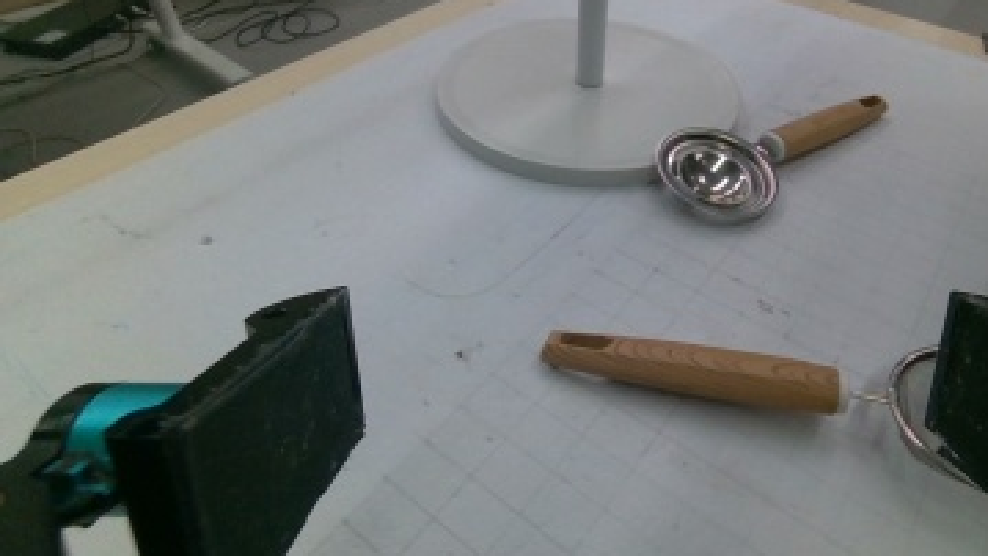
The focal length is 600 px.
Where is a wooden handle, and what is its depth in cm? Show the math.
Location: (714, 372)
Edge pixels: (543, 349), (840, 391)
Apparent size = √((840 - 543)² + (391 - 349)²) = 300 px
Actual size ≈ 11.9 cm
Depth = focal length × actual size / apparent size = 600 × 11.9 / 300 = 23.8 cm
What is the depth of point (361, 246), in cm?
30.7
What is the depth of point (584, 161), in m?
0.349
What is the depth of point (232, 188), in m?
0.333
